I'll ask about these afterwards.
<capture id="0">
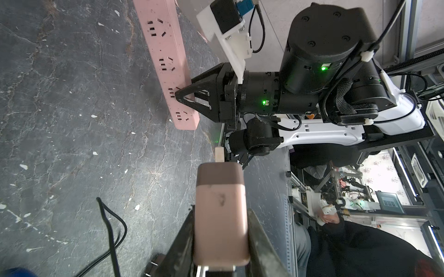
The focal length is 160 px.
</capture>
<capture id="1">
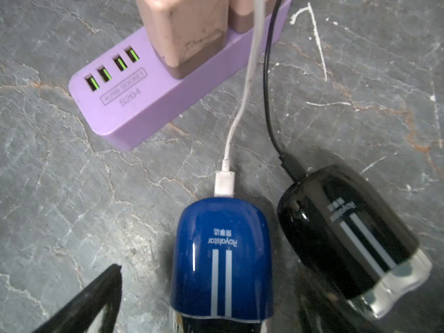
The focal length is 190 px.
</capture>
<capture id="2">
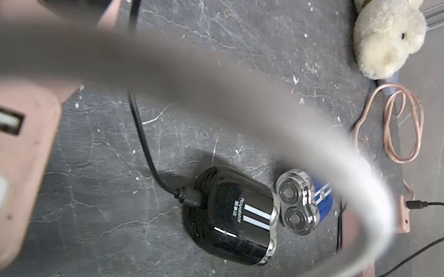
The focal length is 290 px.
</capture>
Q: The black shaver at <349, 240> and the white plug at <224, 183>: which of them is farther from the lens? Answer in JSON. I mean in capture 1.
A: {"value": "white plug"}
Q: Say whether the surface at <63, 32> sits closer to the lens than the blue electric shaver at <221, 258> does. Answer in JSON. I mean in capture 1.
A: {"value": false}
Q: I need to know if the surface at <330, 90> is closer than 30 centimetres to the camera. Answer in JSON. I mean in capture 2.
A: {"value": false}
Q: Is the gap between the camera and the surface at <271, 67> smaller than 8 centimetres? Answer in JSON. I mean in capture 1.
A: {"value": false}
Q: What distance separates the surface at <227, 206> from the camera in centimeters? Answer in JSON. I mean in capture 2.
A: {"value_cm": 17.2}
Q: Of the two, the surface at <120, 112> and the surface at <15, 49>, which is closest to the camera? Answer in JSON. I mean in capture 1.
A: {"value": "surface at <120, 112>"}
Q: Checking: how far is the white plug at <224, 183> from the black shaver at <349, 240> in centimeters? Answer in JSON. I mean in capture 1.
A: {"value_cm": 7.1}
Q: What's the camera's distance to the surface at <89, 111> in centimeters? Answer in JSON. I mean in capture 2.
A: {"value_cm": 15.2}
